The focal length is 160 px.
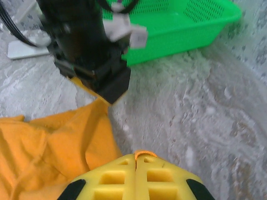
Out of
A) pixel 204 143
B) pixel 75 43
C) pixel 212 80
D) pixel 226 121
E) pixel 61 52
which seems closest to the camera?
pixel 75 43

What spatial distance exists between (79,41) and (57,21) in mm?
26

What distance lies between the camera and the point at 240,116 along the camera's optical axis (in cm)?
31.5

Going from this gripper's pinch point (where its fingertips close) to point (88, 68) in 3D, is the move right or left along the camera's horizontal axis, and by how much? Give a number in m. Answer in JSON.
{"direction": "left", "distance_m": 0.048}

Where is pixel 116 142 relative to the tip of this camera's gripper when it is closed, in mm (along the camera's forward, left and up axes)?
(172, 29, -33)

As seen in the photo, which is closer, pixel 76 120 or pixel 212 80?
pixel 76 120

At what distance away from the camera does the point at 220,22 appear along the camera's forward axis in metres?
0.35

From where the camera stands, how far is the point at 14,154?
0.23m

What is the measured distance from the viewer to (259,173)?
250 millimetres

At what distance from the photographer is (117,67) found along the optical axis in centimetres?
19.0

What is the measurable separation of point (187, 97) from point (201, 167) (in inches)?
5.50

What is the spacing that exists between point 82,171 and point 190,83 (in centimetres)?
27.6

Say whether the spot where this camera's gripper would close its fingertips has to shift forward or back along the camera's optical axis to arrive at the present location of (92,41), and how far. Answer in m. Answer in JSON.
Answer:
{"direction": "forward", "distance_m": 0.079}

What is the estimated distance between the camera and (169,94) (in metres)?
0.34

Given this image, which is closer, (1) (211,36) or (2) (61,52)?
(2) (61,52)

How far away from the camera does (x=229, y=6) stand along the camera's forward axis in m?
0.40

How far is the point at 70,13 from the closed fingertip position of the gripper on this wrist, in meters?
0.14

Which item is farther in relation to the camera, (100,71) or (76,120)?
(76,120)

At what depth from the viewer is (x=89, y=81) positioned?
0.586 feet

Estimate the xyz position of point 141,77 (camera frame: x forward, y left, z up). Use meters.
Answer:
(0.362, -0.018, 0.051)

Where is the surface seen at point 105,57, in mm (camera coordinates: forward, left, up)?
(181, 32, 47)

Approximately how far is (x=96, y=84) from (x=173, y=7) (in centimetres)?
49.3

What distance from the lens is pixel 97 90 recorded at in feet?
0.62

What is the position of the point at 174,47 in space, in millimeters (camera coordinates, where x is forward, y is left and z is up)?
(385, -96, 125)

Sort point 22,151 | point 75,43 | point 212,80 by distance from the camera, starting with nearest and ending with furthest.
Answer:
point 75,43 → point 22,151 → point 212,80

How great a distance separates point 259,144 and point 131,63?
0.29 metres

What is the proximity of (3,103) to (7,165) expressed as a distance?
0.13 metres
